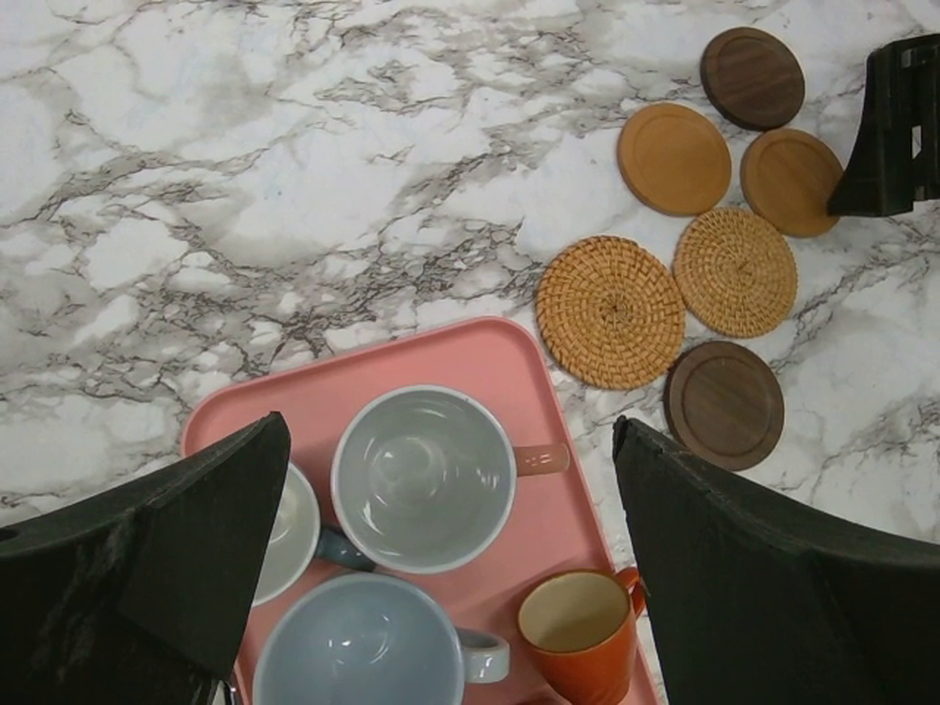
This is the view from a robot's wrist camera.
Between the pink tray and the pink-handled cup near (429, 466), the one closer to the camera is the pink-handled cup.
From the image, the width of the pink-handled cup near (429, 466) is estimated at 8.1 centimetres.
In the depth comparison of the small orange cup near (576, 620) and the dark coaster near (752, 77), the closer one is the small orange cup.
